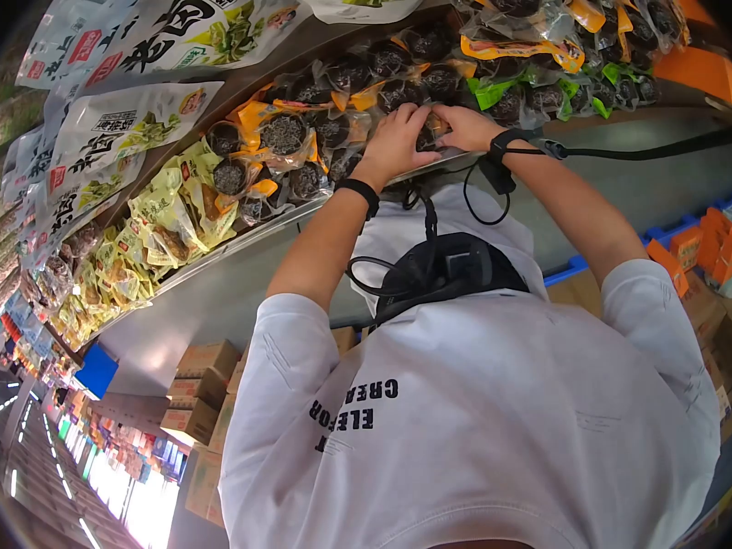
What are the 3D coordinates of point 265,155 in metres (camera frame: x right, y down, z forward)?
(-0.204, -0.242, 0.509)

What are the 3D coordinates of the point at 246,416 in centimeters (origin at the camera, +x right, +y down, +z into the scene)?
(-10.1, 11.9, 19.9)

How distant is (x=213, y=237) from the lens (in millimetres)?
567

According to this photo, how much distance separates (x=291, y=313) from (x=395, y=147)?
0.297m

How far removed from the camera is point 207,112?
0.366 metres

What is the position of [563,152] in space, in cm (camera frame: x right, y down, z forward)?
(16.8, -10.6, 18.0)

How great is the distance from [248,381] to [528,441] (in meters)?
0.232

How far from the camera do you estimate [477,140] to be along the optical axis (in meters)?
0.372

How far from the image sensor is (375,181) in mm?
397

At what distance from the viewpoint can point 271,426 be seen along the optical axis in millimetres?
189

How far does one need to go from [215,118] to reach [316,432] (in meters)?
0.526

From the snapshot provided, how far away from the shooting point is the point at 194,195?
19.87 inches

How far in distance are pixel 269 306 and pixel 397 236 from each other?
329 millimetres

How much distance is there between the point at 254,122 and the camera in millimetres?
448

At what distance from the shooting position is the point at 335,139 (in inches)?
19.38

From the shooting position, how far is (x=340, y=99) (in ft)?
1.441
